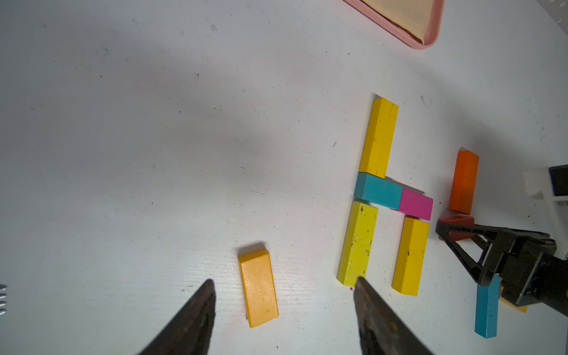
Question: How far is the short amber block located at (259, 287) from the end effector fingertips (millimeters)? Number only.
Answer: 104

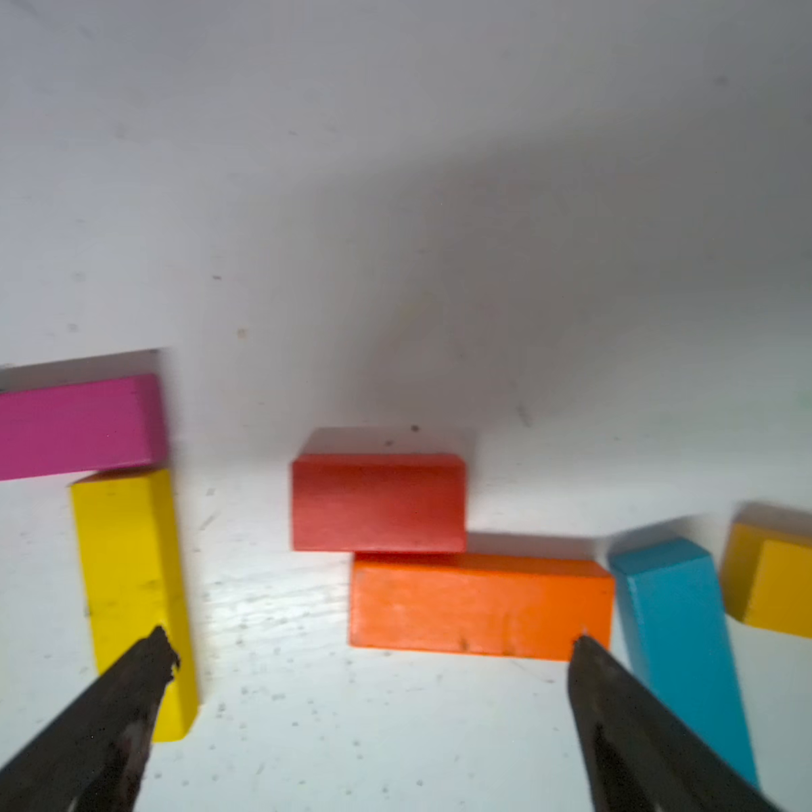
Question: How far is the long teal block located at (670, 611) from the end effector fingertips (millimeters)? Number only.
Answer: 124

